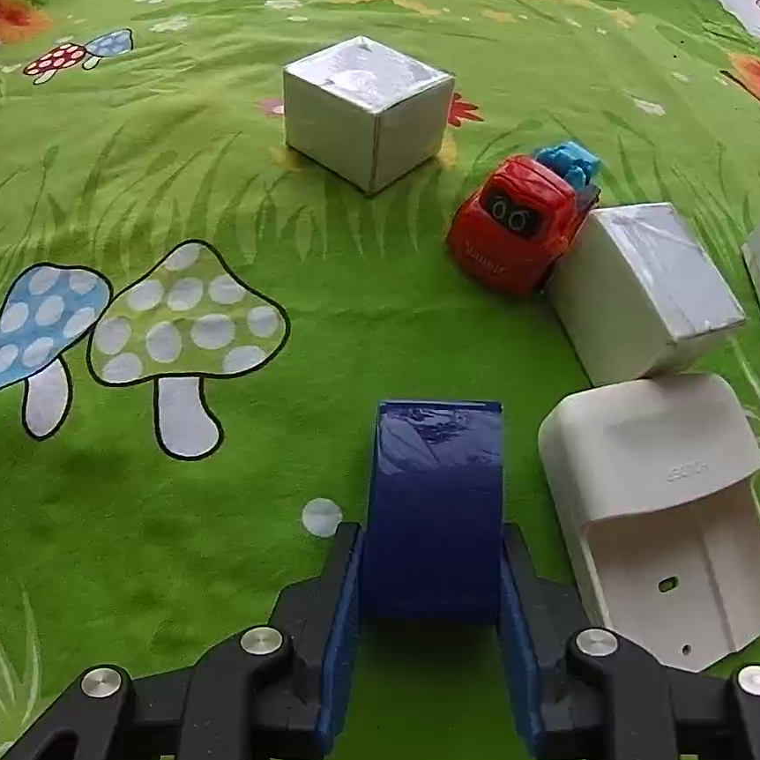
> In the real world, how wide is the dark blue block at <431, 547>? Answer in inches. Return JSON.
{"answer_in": 1.1}
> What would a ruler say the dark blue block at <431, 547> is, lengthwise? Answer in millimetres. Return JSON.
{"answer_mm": 45}
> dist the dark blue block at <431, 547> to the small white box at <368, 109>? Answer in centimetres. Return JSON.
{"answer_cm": 12.4}
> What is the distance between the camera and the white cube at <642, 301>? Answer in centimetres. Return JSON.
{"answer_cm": 12.9}
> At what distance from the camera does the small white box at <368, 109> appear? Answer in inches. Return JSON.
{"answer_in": 5.7}
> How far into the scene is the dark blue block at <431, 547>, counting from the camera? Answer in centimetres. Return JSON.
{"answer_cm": 10.3}
